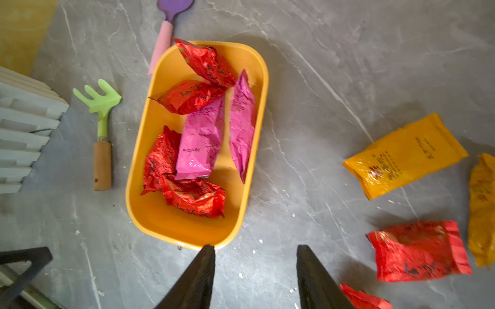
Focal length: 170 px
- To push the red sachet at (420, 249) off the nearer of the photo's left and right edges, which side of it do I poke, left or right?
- left
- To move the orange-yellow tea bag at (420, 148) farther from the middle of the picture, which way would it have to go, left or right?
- right
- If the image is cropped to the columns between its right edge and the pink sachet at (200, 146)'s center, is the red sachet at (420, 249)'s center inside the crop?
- yes
